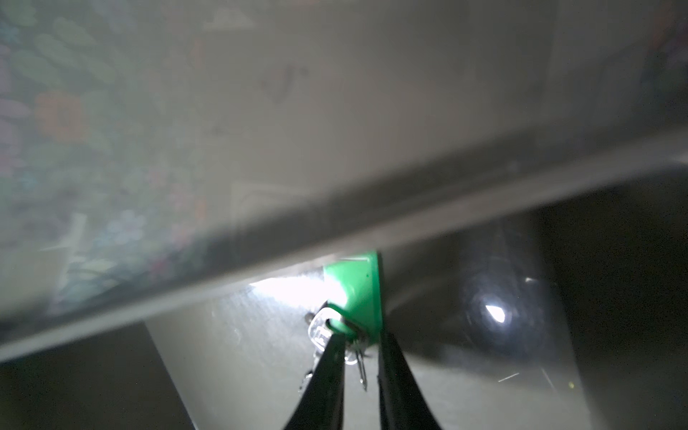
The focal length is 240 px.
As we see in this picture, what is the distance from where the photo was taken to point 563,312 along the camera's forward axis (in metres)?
0.084

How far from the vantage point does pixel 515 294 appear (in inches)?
3.40

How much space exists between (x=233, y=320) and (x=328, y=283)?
0.053 m

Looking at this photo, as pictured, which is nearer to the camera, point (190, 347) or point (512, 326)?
point (512, 326)

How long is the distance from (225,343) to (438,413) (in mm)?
100

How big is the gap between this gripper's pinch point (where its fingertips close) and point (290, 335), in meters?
0.031

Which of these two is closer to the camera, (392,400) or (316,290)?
(392,400)

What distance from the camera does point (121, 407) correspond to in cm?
10.6

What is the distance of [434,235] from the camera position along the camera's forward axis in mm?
87

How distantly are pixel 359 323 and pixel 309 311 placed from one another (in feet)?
0.073

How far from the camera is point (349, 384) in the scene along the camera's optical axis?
0.330 ft

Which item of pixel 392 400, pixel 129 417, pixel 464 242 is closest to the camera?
pixel 392 400

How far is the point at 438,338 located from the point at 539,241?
0.160 feet

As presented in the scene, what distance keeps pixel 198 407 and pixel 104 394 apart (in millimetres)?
41

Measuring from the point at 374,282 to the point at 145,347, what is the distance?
0.121m

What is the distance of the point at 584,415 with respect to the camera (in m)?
0.089

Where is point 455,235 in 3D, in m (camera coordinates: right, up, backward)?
(0.036, -0.009, -0.086)

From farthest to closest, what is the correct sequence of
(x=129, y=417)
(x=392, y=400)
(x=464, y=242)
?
(x=129, y=417), (x=464, y=242), (x=392, y=400)

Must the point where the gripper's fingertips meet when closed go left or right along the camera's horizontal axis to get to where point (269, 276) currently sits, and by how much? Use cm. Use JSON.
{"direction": "left", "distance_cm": 3.6}

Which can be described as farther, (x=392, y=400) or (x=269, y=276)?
(x=269, y=276)

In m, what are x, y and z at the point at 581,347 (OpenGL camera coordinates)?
(0.079, -0.045, -0.084)

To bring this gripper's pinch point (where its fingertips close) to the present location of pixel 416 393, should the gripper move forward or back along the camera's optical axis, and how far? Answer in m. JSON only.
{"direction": "back", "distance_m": 0.032}

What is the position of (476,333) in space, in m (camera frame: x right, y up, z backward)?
(0.046, -0.043, -0.090)

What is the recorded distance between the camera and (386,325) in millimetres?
96

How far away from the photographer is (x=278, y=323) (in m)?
0.107

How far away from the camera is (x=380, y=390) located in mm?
86

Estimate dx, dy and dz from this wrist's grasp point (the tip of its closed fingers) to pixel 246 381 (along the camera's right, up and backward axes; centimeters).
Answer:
(-5.3, -2.7, -2.2)
